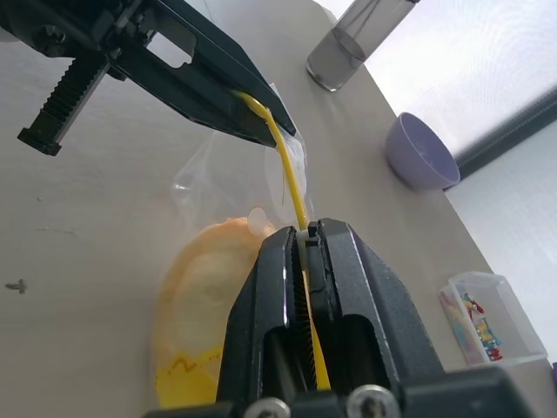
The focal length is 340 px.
Between the surface at <282, 245> and the surface at <517, 188>, what's the distance? Spell it out.

eight hundred fifty-three millimetres

Quick one: the surface at <486, 107> nearer the lens than the surface at <460, 323>? Answer yes or no.

no

Farther one, the surface at <376, 266> or the surface at <517, 188>?

the surface at <517, 188>

